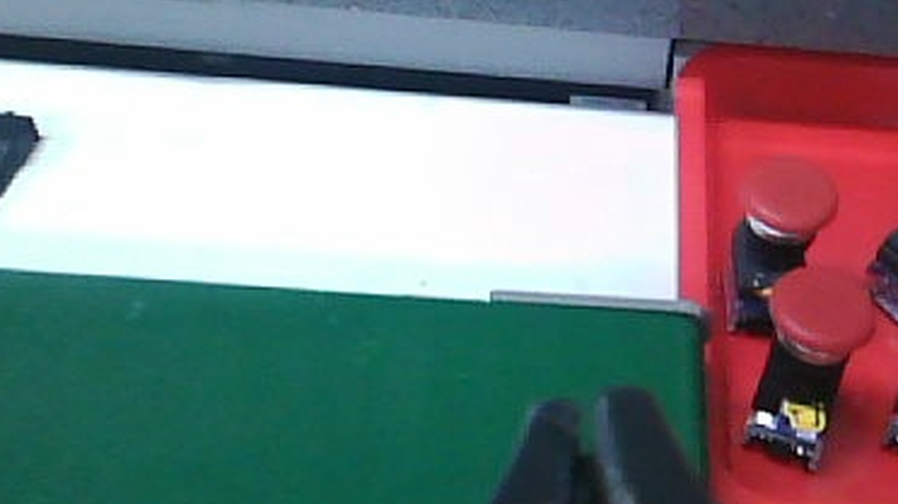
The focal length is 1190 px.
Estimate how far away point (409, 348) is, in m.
0.41
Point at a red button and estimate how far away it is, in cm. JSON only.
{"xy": [821, 307], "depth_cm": 41.9}
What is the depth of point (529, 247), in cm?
53.5
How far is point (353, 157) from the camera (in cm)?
56.6
